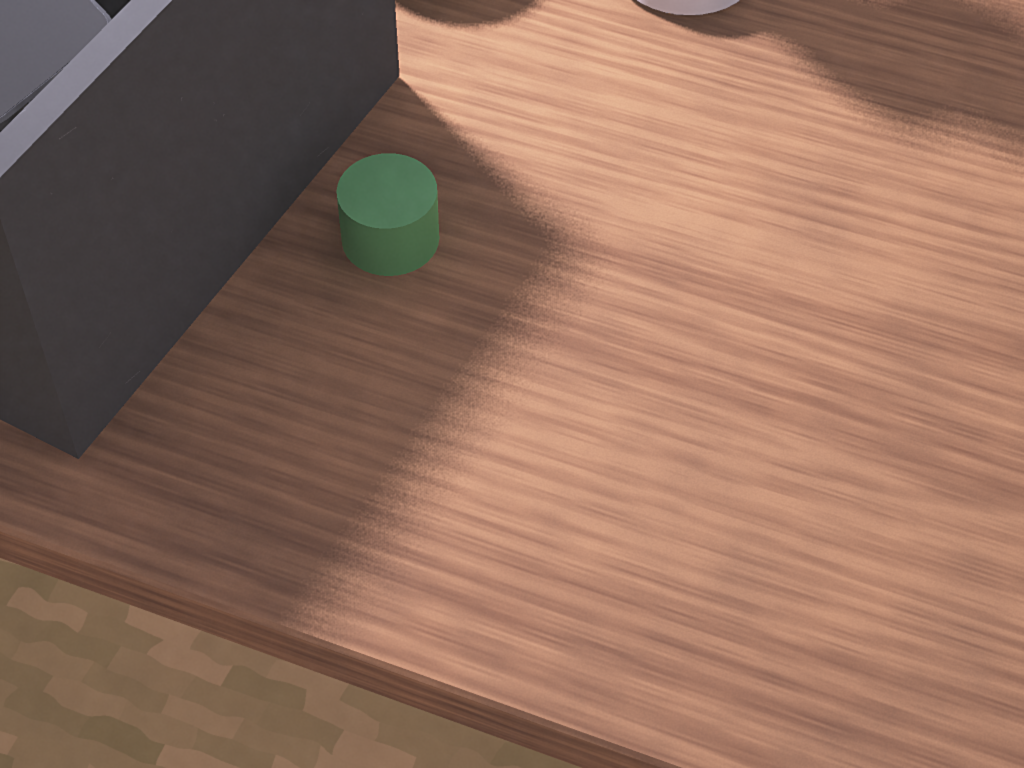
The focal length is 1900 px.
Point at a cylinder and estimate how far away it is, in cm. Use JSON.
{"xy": [388, 214], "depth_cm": 83.9}
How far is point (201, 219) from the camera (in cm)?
81.1
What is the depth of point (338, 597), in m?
0.762
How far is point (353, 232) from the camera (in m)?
0.844
